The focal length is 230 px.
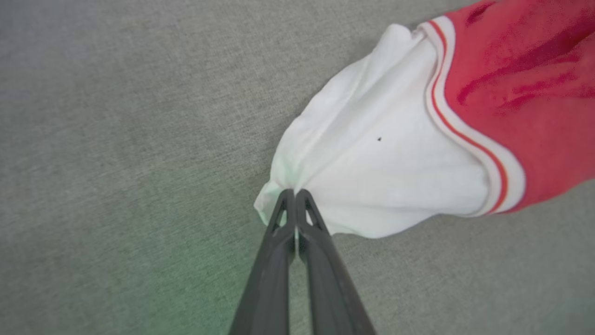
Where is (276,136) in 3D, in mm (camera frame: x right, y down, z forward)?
(-11, -15, 134)

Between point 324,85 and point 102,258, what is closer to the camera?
point 102,258

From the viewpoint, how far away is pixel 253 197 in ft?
0.41

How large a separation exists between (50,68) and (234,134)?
0.368 feet

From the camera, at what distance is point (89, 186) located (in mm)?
113

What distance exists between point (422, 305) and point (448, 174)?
8.0cm

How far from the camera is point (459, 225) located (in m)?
0.15

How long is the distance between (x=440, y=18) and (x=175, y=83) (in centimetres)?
18.6

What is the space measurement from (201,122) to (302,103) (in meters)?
0.06

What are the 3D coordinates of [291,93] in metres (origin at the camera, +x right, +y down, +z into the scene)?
(-0.003, -0.042, 0.142)

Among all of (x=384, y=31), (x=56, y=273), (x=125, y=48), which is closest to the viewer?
(x=56, y=273)

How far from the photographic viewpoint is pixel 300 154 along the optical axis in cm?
12.3

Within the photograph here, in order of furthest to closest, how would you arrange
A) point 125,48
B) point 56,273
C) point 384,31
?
point 384,31, point 125,48, point 56,273

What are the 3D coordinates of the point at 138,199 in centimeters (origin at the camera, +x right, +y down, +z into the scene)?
(-8.0, 1.9, 11.5)

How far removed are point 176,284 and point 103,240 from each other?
0.04 meters

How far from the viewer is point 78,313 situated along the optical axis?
0.334 feet

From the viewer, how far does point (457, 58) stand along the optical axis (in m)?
0.15

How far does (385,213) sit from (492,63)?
0.456 ft

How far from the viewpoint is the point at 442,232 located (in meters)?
0.14

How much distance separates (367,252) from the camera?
0.13m

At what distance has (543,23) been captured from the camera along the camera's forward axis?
159 millimetres
